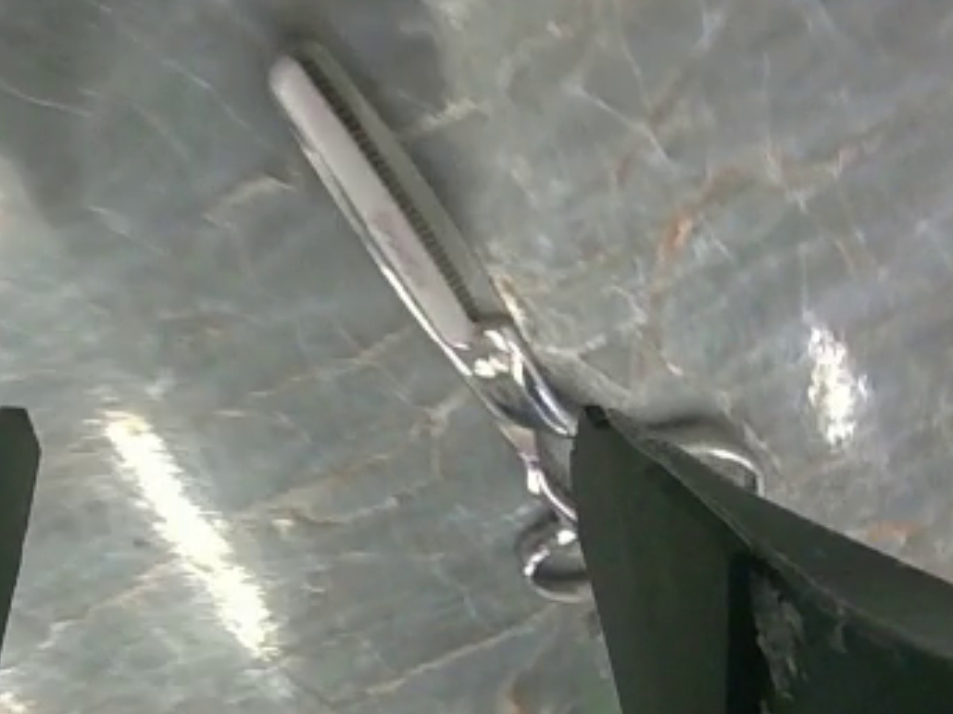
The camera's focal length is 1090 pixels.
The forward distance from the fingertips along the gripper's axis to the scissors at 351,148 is 0.05 m.
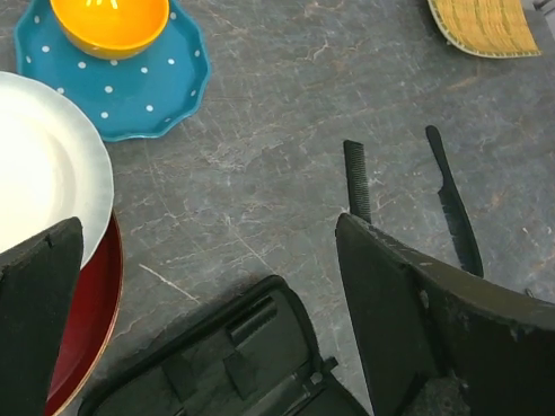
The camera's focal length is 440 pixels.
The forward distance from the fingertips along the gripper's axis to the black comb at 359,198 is 0.23 m.
